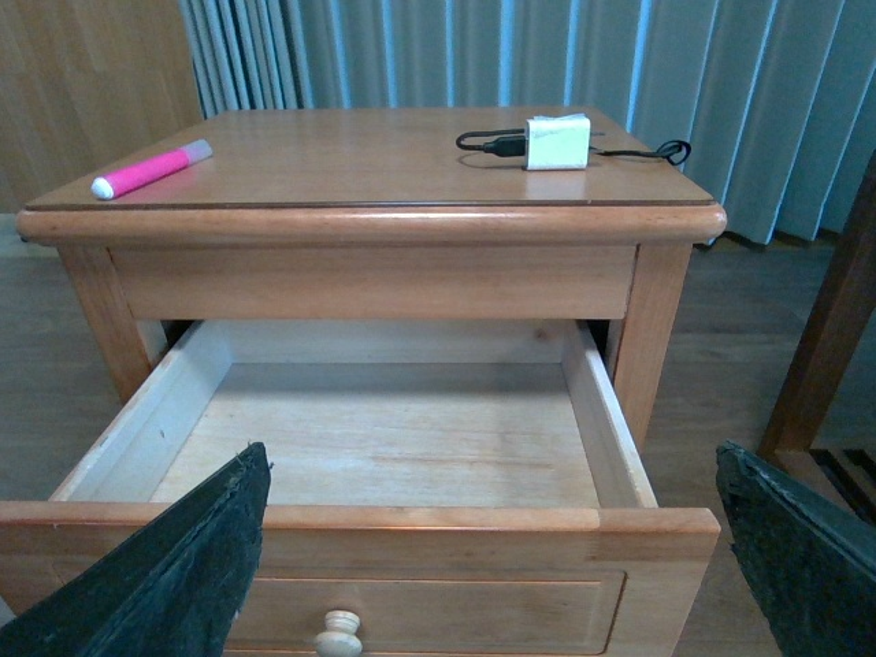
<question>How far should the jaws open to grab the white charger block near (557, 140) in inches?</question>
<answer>1.9</answer>
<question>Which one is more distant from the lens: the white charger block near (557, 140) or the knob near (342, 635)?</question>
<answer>white charger block</answer>
